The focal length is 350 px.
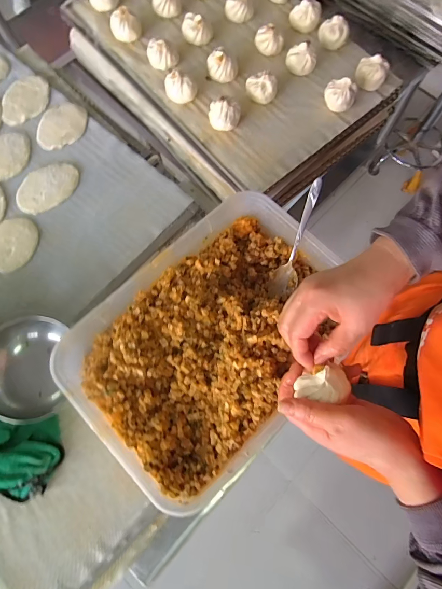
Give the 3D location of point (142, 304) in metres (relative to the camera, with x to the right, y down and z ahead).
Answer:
(-0.109, 0.014, 0.493)

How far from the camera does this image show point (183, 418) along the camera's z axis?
463mm

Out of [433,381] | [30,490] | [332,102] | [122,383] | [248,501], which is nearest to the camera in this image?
[433,381]

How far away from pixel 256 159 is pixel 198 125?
130 mm

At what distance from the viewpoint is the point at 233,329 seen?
47.7cm

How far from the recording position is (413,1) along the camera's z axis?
742mm

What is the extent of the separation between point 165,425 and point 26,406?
8.40 inches

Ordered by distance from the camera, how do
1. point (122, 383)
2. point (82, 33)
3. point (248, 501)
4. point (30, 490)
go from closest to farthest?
point (122, 383) < point (30, 490) < point (82, 33) < point (248, 501)

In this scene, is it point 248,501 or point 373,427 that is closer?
point 373,427

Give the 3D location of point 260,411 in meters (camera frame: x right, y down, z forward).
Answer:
(0.050, 0.150, 0.437)

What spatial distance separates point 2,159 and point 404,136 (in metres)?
1.533

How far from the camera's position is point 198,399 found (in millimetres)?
471

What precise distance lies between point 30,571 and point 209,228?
546mm

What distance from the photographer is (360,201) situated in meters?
1.564

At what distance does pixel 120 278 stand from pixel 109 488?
1.050 ft

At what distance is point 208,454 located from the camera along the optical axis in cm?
43.4

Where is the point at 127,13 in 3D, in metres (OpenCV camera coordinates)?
(-0.179, -0.543, 0.683)

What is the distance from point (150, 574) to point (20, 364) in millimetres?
376

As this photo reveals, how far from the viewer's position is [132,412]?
0.447m

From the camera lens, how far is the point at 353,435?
303 millimetres

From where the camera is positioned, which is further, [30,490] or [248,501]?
[248,501]

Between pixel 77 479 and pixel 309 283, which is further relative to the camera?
pixel 77 479

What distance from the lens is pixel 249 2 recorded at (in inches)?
27.64
